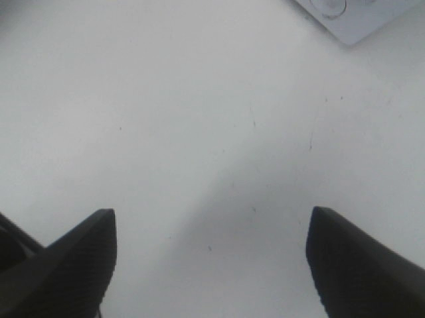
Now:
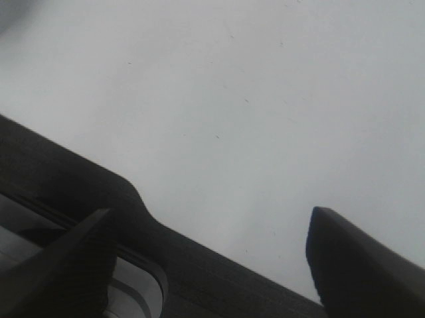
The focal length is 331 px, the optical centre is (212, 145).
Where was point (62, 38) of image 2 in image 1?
[46, 77]
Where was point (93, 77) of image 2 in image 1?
[75, 140]
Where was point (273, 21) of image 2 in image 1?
[313, 127]
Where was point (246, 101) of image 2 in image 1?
[257, 219]
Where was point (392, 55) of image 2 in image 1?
out of view
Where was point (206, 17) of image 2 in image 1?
[237, 100]
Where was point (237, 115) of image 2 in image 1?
[241, 235]
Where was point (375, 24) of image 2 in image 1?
[423, 161]
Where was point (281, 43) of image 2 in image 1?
[314, 156]
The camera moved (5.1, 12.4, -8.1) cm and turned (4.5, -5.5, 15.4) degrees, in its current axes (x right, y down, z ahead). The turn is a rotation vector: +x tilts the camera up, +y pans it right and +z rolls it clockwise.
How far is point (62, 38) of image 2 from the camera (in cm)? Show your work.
Match in image 1: (46, 77)
Lens distortion: small
With the camera's turn undone = (46, 77) rotated by (-4.5, 5.5, -15.4) degrees = (77, 146)
Disparity in y = 146 − 38 = 108 px
Pixels from centre = 146 − 145 = 1 px
Depth = (focal length × move down − pixels from centre × move ahead) ÷ disparity = (331 × 12.4 − 1 × (-8.1)) ÷ 108 = (4104.4 − (-8.1)) ÷ 108 = 4112.5 ÷ 108 = 38.1 cm
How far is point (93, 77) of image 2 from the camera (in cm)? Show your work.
Match in image 1: (75, 140)
Lens distortion: small
With the camera's turn undone = (75, 140) rotated by (-4.5, 5.5, -15.4) degrees = (117, 197)
Disparity in y = 197 − 77 = 120 px
Pixels from centre = 197 − 145 = 52 px
Depth = (focal length × move down − pixels from centre × move ahead) ÷ disparity = (331 × 12.4 − 52 × (-8.1)) ÷ 120 = (4104.4 − (-421.2)) ÷ 120 = 4525.6 ÷ 120 = 37.7 cm
